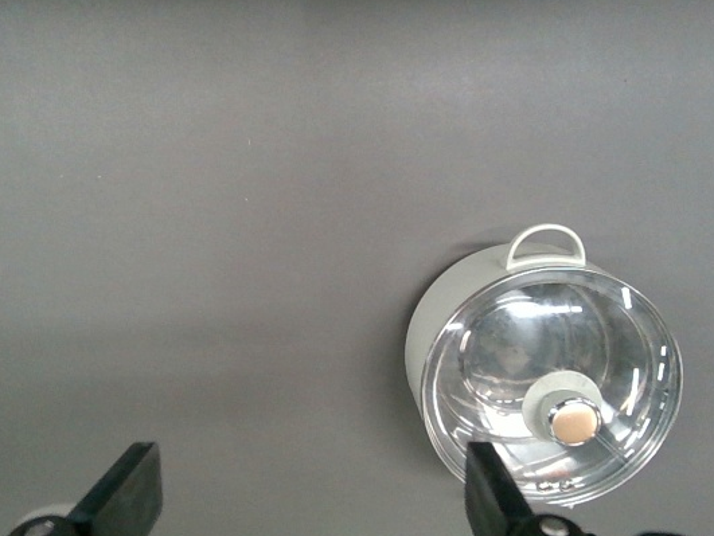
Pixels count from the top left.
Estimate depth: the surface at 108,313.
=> Around 0.597 m.
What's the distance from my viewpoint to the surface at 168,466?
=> Somewhere near 0.638 m.
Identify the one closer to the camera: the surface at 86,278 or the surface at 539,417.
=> I'd say the surface at 539,417.
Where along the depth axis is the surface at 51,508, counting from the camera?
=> The camera is 0.641 m from the surface at 51,508.
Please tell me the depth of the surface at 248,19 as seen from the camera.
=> I'd estimate 0.536 m.
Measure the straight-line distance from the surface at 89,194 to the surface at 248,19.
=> It comes to 0.257 m.
